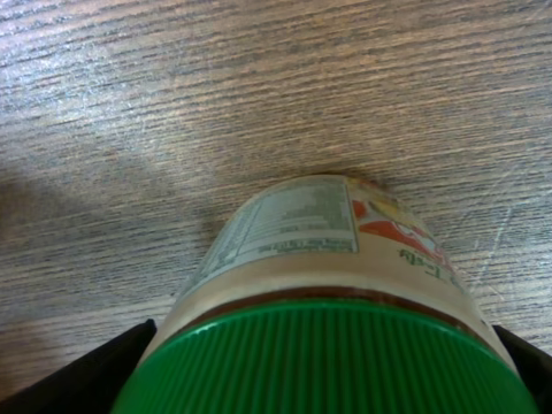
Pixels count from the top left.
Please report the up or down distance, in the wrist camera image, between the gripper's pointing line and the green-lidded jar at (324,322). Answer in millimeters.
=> 33 up
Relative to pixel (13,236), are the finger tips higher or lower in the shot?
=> lower
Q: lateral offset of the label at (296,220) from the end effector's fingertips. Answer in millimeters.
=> 5 to the left
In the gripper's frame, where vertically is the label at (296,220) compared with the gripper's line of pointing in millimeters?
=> 35 up
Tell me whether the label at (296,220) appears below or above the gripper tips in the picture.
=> above
